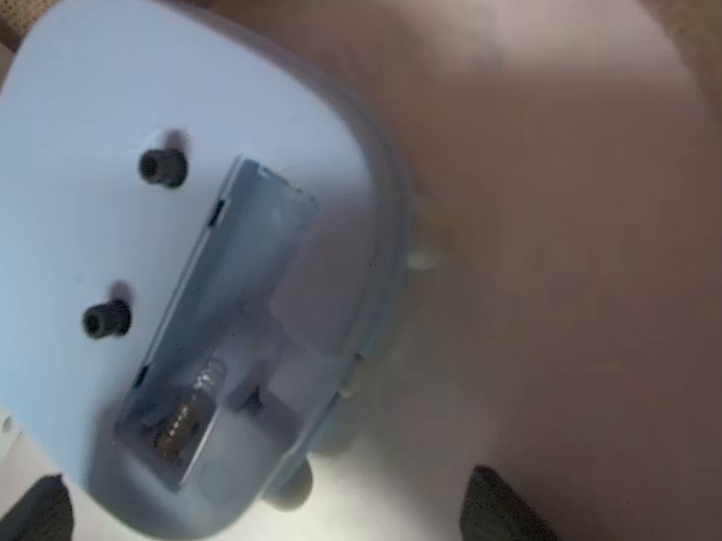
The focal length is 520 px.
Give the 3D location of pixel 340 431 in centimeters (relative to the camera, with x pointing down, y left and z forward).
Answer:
(3.4, 0.6, 12.3)

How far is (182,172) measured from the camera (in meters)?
0.08

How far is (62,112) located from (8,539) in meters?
0.07

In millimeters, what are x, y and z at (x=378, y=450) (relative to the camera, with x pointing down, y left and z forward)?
(37, -2, 122)

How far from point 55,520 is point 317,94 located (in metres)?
0.08

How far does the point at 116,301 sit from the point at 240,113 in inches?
1.47

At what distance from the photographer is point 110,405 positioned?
8.7 centimetres

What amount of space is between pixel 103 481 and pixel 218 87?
2.69 inches

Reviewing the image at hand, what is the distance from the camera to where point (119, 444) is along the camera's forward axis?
8.7 centimetres

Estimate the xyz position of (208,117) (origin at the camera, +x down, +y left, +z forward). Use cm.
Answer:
(-2.3, 2.5, 8.0)

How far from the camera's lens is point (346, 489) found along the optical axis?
0.12m

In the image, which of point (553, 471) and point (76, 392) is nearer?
point (76, 392)

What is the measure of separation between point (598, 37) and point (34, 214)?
112mm

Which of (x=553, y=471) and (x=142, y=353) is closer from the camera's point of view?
(x=142, y=353)

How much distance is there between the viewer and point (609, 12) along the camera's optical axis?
4.26 inches

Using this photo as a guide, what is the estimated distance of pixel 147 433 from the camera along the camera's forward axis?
0.09m

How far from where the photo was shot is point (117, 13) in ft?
0.26

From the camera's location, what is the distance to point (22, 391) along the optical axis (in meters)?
0.09

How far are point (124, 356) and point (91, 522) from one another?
8.2 centimetres

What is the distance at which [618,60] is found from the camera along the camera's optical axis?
109 mm
